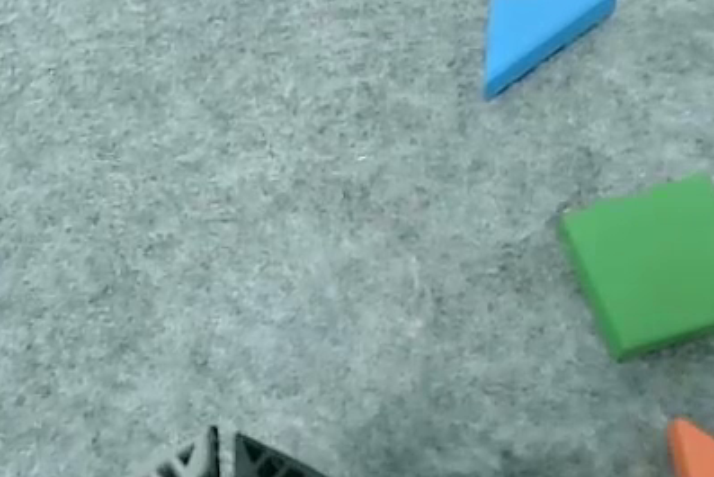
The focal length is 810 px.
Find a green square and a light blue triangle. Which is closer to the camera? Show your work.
Green square: pixel (669, 267), depth ~ 18.2 cm
Light blue triangle: pixel (533, 26), depth ~ 22.8 cm
Compare the depths: 18.2 < 22.8
Closer: green square
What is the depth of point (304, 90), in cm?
24.4
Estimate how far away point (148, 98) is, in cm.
25.4
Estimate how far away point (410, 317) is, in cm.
20.0
